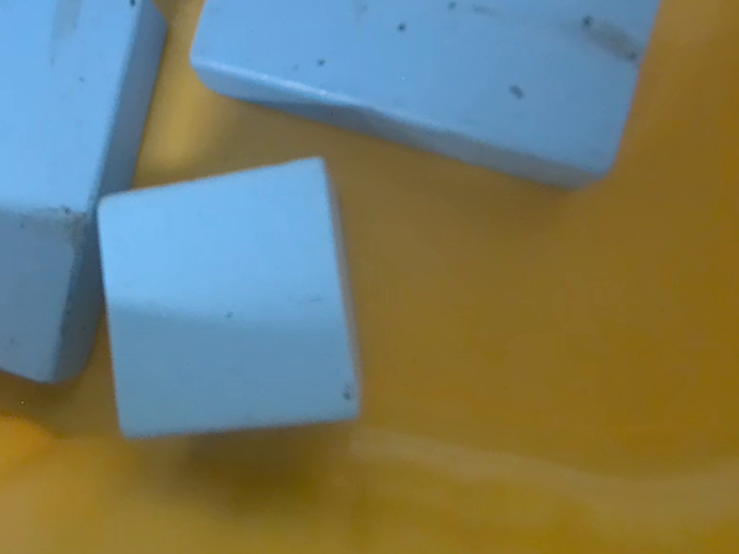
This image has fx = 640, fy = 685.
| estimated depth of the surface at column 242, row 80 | 3.7 in |
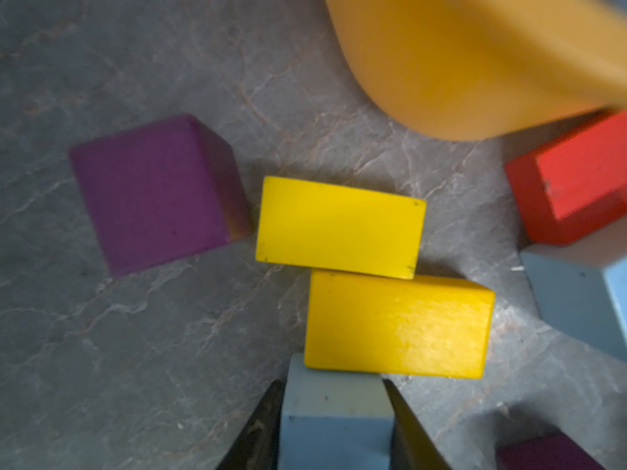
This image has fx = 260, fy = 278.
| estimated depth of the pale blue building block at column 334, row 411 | 2.7 in |
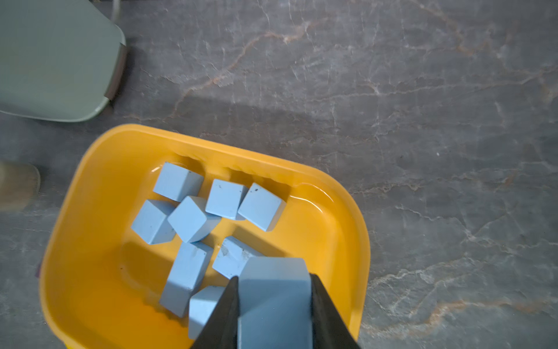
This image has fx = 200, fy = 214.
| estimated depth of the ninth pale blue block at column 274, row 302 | 3.1 in |
